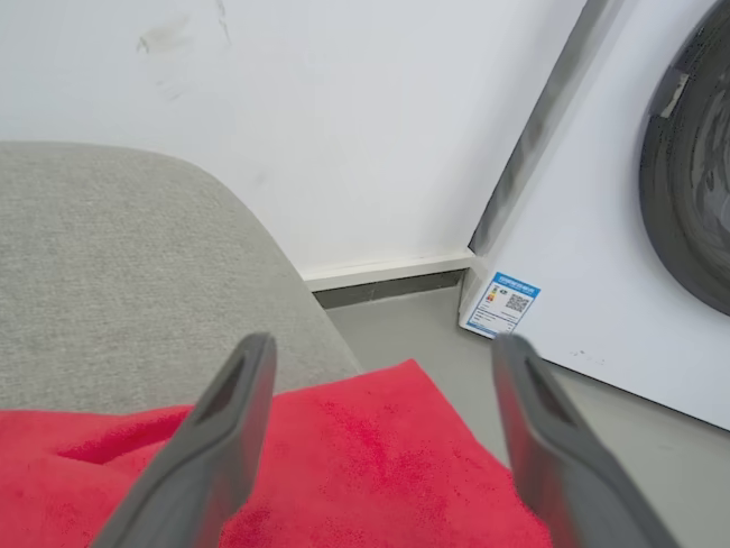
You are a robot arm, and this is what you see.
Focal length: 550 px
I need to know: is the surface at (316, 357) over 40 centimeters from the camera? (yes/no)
No.

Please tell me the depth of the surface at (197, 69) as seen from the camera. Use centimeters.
Around 51.2 centimeters.

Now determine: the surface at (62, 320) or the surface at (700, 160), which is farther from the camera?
The surface at (700, 160).

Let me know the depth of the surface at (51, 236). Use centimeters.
Around 27.4 centimeters.

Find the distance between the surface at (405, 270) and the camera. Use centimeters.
Around 79.9 centimeters.

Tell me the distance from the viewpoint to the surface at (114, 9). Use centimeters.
Around 45.5 centimeters.

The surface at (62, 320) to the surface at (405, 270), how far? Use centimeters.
Around 59.8 centimeters.

